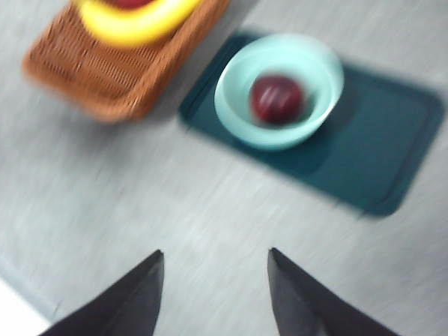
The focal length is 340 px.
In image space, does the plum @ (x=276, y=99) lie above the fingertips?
Yes.
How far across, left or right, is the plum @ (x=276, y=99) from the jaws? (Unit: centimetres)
For the plum @ (x=276, y=99): 6.1 cm to the right.
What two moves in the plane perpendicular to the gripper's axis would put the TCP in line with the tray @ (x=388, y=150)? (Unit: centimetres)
In the gripper's own frame, pointing the fingers straight at the tray @ (x=388, y=150) calls for a shift of 17.7 cm to the right and 2.6 cm down.
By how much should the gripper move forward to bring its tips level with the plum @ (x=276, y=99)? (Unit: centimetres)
24.0 cm.
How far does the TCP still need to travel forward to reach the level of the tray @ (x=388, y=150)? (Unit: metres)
Approx. 0.228 m.
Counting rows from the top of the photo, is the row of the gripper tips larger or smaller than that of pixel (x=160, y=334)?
The row number is smaller for the gripper tips.
